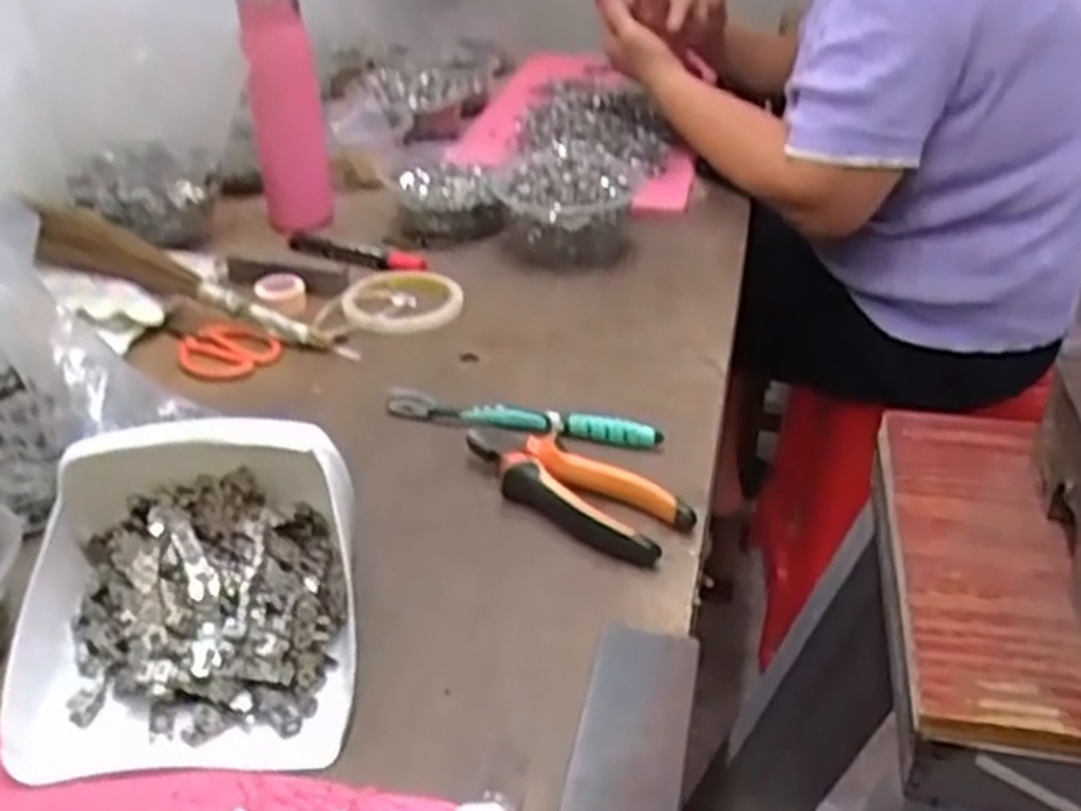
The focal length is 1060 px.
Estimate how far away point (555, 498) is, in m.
0.62
